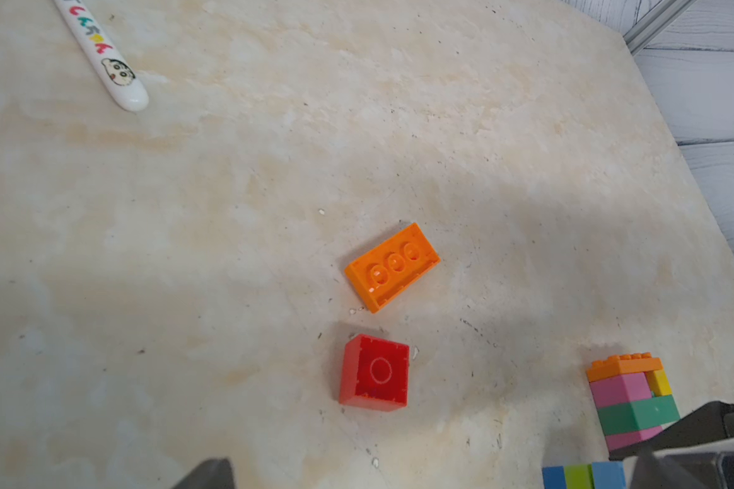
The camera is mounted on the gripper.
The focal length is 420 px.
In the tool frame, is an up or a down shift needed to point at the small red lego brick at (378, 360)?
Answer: down
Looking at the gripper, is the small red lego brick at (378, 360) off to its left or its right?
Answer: left
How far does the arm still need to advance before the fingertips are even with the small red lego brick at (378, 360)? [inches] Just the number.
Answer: 4.4
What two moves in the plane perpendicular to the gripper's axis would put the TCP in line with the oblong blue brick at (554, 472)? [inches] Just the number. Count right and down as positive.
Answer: (3.3, 6.5)
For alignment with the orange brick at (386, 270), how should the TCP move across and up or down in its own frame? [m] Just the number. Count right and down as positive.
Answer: (-0.023, 0.052)
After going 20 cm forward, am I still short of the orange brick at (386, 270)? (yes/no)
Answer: No
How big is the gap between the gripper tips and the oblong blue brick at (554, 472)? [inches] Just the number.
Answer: 8.6
